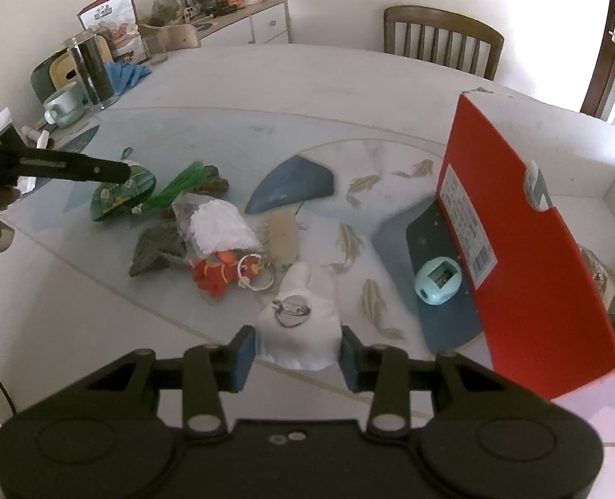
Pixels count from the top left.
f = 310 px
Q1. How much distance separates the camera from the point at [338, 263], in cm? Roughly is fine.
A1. 24 centimeters

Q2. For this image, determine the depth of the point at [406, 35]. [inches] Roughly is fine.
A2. 37 inches

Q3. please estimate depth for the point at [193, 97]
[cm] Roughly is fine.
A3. 45 centimeters

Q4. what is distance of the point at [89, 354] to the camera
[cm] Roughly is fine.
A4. 20 centimeters

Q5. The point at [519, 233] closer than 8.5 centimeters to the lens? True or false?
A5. False

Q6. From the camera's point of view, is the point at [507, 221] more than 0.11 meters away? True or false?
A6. True

